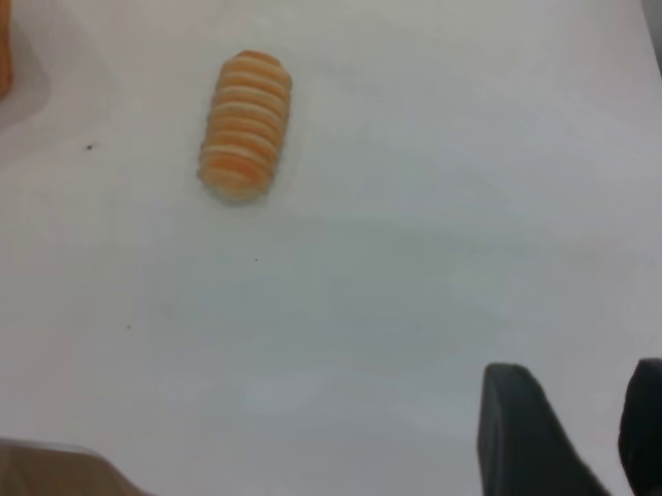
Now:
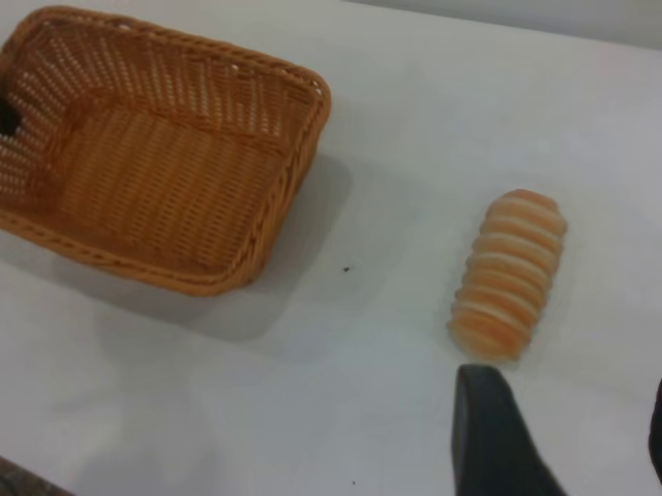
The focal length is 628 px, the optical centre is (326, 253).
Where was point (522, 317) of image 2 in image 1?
[265, 154]
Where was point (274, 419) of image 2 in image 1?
[36, 292]
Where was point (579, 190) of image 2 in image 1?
[300, 53]
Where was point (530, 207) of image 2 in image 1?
[257, 63]
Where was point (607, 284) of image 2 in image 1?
[333, 125]
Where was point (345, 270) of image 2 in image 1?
[88, 148]
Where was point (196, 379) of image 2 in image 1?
out of view
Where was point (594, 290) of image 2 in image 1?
[323, 132]
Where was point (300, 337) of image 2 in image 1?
[51, 214]
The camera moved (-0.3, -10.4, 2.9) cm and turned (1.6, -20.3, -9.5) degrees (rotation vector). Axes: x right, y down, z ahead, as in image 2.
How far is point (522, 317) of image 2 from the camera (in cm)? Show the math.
In image 1: (265, 154)
Lens distortion: small
With the camera's turn undone = (265, 154) rotated by (-1.6, 20.3, 9.5) degrees = (507, 179)
Parallax in y = 179 − 317 = -138 px
Pixels from centre = 179 − 253 = -74 px
Depth = (focal length × move down − pixels from centre × move ahead) / parallax = (628 × (-10.4) − (-74) × 2.9) / (-138) = (-6531.2 − (-214.6)) / (-138) = -6316.6 / (-138) = 45.8 cm
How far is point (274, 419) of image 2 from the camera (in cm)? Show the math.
In image 1: (36, 292)
Lens distortion: small
With the camera's turn undone = (36, 292) rotated by (-1.6, 20.3, 9.5) degrees = (272, 279)
Parallax in y = 279 − 419 = -140 px
Pixels from centre = 279 − 253 = 26 px
Depth = (focal length × move down − pixels from centre × move ahead) / parallax = (628 × (-10.4) − 26 × 2.9) / (-140) = (-6531.2 − 75.4) / (-140) = -6606.6 / (-140) = 47.2 cm
